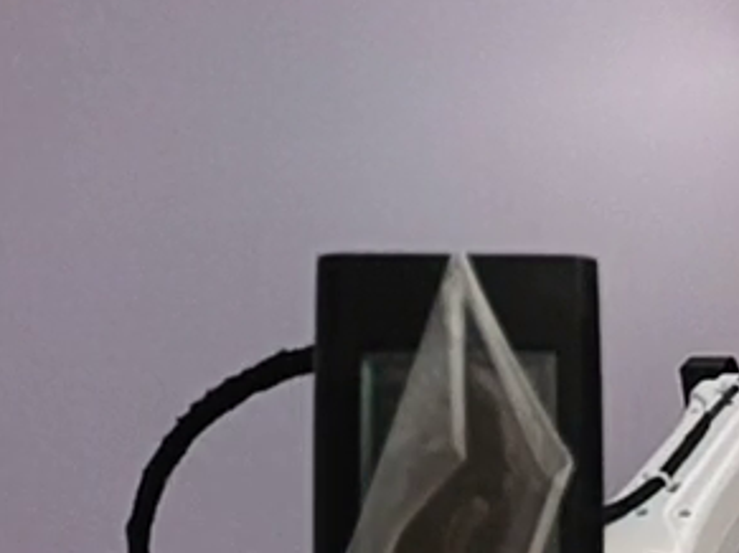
### Distance of pixel (481, 57) from the lens?
~0.727 meters

### Which has the lower depth value, pixel (506, 328) or pixel (488, 173)?
Pixel (506, 328)

### Along the viewing direction, how far away is pixel (237, 470)?
~0.752 meters

### How far is pixel (79, 285) away from pixel (46, 257)?
~0.046 meters

### Guess how far pixel (46, 257) is from the lens.
~0.792 meters

### What's the length of the vector from pixel (506, 328) to pixel (653, 265)?
~0.654 meters

### Could you estimate how far pixel (653, 265) is from the camera?
~0.696 meters

